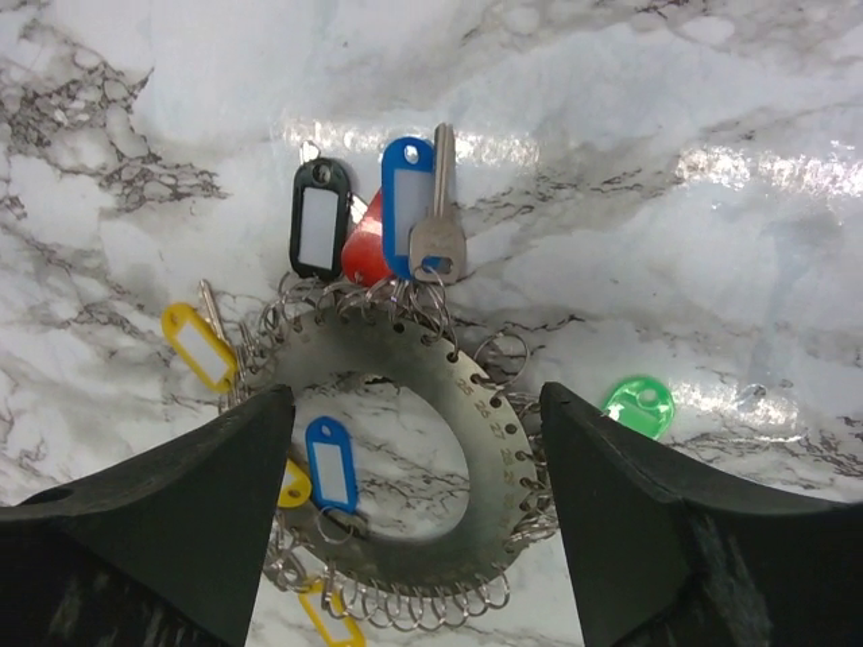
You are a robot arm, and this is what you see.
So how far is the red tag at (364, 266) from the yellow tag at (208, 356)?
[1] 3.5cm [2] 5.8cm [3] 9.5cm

3

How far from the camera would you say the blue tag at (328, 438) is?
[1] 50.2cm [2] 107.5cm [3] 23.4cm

3

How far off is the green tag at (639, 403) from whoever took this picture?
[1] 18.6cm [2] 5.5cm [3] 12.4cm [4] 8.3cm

1

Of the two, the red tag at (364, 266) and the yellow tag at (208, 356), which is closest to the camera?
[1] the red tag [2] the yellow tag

1

